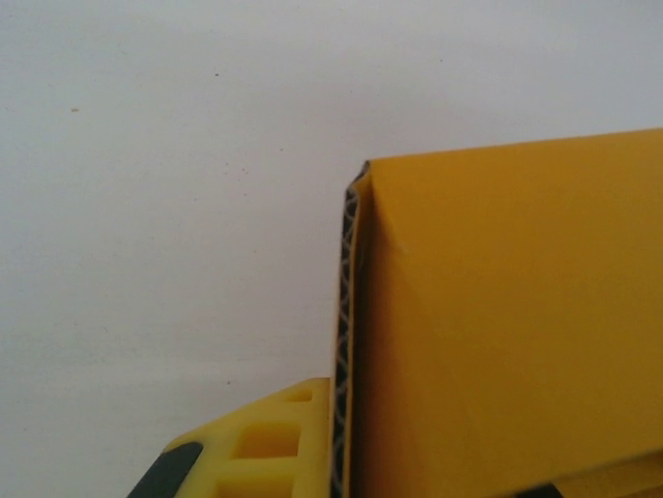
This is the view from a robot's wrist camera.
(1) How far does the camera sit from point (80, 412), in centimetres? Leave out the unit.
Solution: 18
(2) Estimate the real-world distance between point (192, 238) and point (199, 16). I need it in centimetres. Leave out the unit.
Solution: 16
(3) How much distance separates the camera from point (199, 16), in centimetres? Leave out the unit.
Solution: 27
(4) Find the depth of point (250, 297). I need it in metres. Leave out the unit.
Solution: 0.21
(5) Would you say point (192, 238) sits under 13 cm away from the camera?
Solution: Nope.
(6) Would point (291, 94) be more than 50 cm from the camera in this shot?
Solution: Nope.
